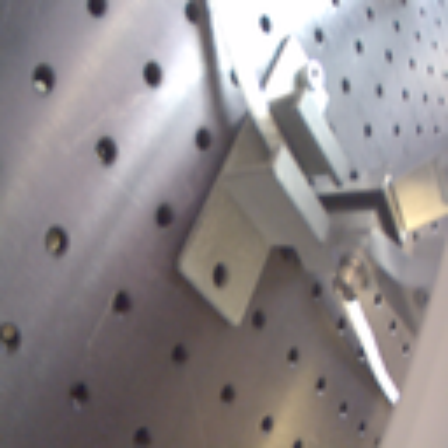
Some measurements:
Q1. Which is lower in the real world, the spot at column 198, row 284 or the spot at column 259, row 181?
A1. Of the spot at column 198, row 284 and the spot at column 259, row 181, the spot at column 198, row 284 is lower.

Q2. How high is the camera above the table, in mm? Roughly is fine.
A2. The lens's height over the table is 107 mm.

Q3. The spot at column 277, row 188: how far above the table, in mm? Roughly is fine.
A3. Relative to the table, the height of the spot at column 277, row 188 is 26 mm.

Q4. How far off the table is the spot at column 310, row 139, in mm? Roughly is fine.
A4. Measured up from the table, the spot at column 310, row 139 is at 25 mm.

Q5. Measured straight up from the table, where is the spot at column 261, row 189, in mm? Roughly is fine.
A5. Relative to the table, the height of the spot at column 261, row 189 is 19 mm.

